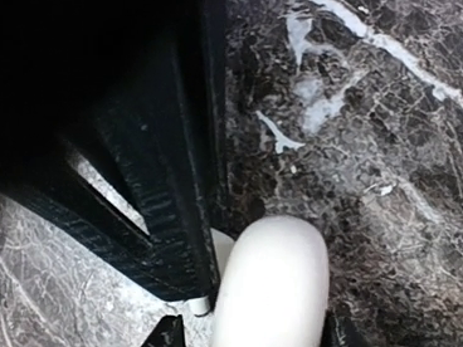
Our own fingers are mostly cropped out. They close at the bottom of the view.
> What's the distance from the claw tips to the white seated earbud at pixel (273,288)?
About 0.017 m straight-line.
